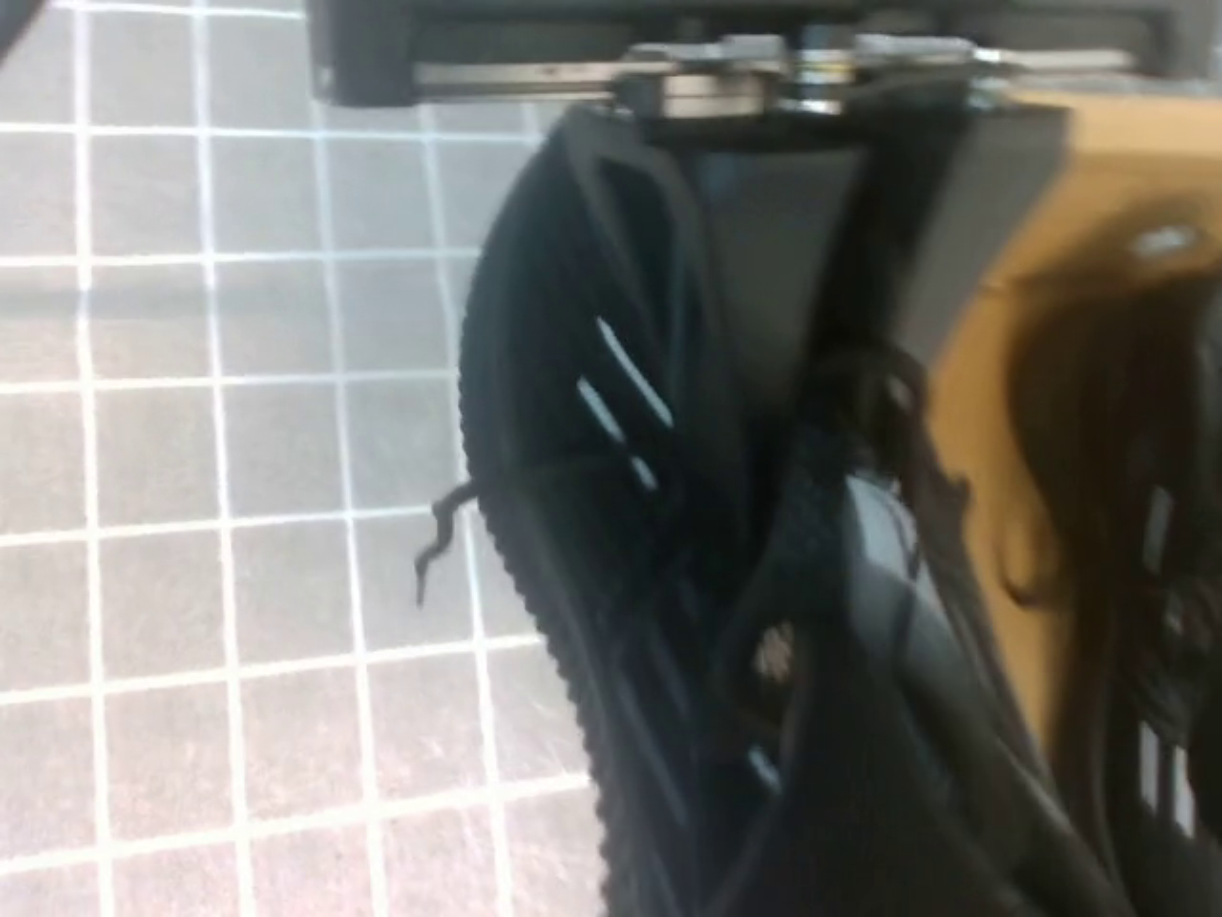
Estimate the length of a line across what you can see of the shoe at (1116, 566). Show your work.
Actual span ≈ 19.7 cm
Edges: (1116, 306), (1116, 877)
Apparent span = 877 - 306 = 571 px
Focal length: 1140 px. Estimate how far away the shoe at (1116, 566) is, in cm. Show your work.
Distance from the camera = focal length * actual span / apparent span = 1140 * 19.7 / 571 = 39.3 cm
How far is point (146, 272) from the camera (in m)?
0.387
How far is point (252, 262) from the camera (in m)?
0.397
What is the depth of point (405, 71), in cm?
13.2
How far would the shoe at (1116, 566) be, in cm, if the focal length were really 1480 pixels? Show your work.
Distance from the camera = focal length * actual span / apparent span = 1480 * 19.7 / 571 = 51.1 cm
